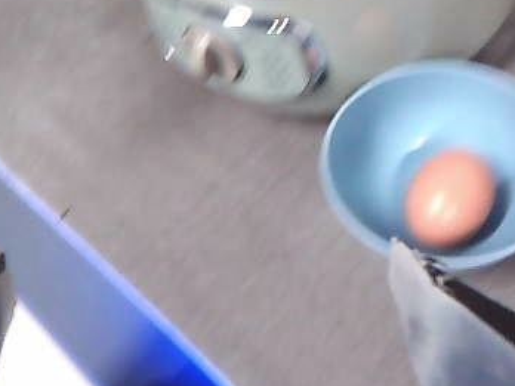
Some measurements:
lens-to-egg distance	0.351 meters
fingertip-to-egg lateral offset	right by 0.129 meters
